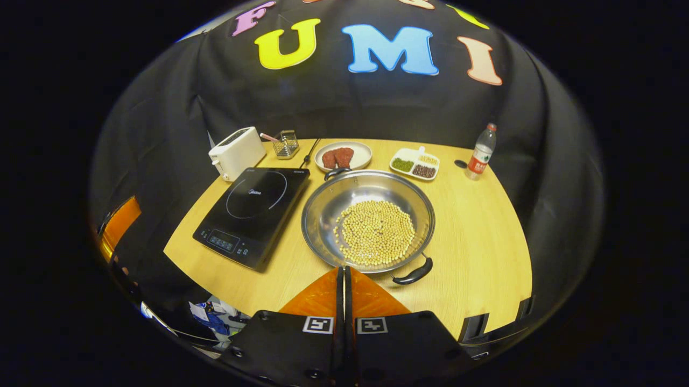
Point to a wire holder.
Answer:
(286,144)

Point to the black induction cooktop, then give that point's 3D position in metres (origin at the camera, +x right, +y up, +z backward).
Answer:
[253, 207], at (-0.231, -0.027, -0.388)

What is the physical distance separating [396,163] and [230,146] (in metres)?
0.587

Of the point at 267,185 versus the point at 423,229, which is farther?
the point at 267,185

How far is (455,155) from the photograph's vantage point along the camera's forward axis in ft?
1.989

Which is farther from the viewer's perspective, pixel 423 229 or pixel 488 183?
pixel 488 183

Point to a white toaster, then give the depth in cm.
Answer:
(237, 152), 51.7 cm

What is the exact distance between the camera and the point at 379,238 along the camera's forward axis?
0.350 metres

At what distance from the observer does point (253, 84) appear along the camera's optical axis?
0.585 m

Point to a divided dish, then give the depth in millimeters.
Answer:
(415, 163), 555 millimeters

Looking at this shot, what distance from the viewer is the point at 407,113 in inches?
23.80

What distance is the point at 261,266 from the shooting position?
32.2 centimetres

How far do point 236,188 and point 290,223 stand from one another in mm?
226

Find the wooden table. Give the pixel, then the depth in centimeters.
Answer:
(479, 231), 33.6 centimeters

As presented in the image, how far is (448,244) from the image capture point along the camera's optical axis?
327 mm

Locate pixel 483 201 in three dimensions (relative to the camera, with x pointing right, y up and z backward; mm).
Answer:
(421, -12, -405)

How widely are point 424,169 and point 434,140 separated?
0.269m

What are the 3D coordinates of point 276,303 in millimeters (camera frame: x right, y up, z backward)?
(-134, -234, -259)

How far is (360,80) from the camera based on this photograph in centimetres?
53.1

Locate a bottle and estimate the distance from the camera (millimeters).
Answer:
(482, 150), 397 millimeters

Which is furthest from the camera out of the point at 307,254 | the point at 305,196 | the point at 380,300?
the point at 305,196

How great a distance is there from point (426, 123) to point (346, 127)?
0.353m

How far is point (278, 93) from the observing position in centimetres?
62.4
